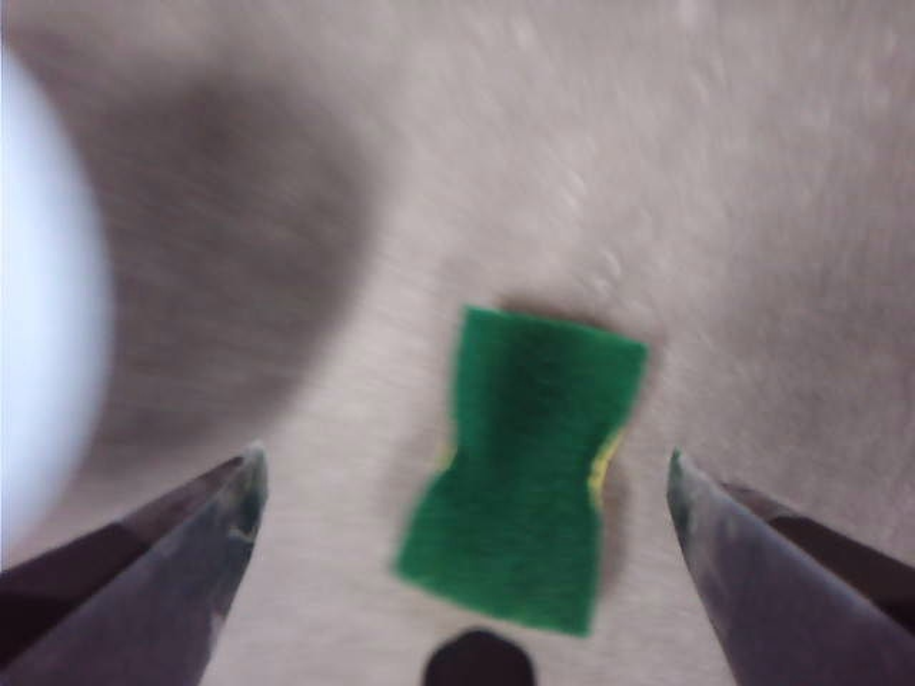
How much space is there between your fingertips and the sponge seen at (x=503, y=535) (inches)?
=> 3.3
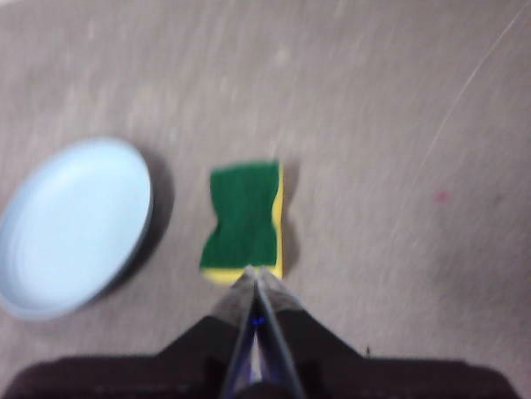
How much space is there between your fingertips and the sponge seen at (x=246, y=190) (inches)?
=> 8.0
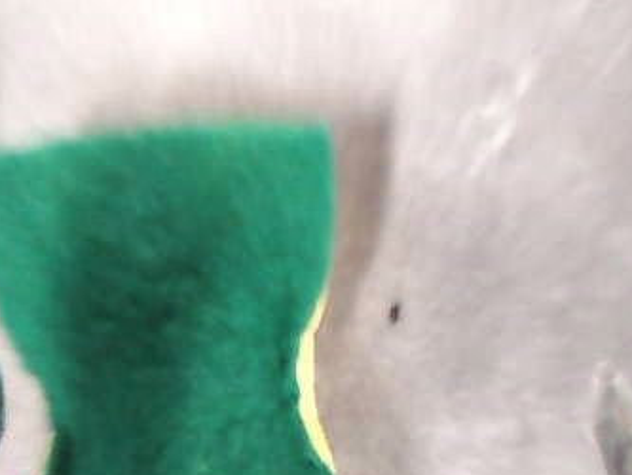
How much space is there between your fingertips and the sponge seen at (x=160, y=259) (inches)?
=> 1.3
